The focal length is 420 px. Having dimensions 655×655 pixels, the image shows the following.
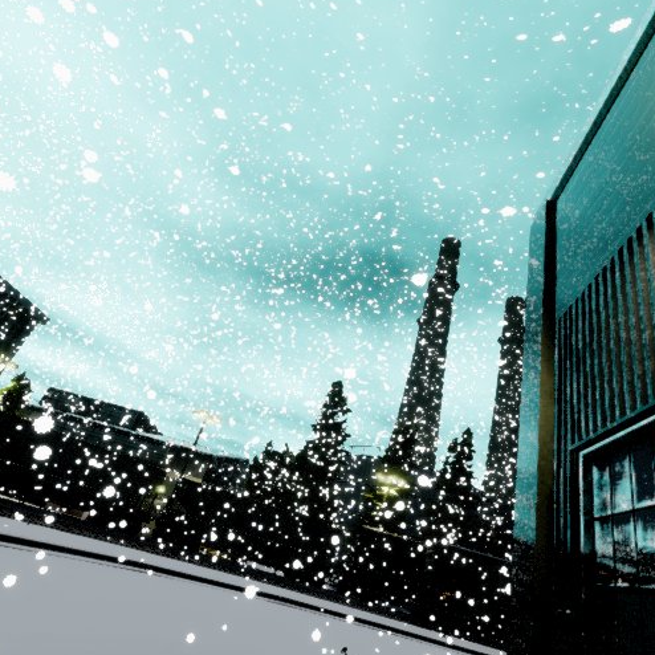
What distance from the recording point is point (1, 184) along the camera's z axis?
4.11 meters

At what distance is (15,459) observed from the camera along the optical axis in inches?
970

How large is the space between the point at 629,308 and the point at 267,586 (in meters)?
23.2

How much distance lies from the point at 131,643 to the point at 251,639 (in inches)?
148

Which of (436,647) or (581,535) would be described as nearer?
(581,535)

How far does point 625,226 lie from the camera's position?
4473 millimetres

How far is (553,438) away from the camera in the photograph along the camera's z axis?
5.06 metres

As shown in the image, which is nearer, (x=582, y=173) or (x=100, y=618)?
(x=582, y=173)

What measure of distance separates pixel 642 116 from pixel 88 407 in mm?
50567

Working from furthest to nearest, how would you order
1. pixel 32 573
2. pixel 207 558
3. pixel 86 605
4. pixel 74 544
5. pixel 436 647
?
pixel 207 558 → pixel 436 647 → pixel 74 544 → pixel 32 573 → pixel 86 605

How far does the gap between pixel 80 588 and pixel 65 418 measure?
37063 mm

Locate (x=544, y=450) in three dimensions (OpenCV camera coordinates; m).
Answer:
(2.63, 1.48, 5.00)

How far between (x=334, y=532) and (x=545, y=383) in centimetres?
3056

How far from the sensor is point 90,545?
1672cm

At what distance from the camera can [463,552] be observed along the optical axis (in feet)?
91.7

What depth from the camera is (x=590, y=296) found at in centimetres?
494

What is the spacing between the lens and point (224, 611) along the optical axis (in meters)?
12.4

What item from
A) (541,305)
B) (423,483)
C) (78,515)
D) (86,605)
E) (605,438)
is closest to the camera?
(605,438)

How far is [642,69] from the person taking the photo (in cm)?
491

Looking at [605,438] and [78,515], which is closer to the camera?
[605,438]

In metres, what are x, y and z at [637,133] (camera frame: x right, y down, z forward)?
(3.57, -2.24, 4.68)

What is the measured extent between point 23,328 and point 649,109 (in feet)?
165

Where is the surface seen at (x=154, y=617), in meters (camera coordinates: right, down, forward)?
(-3.59, 6.06, 9.13)
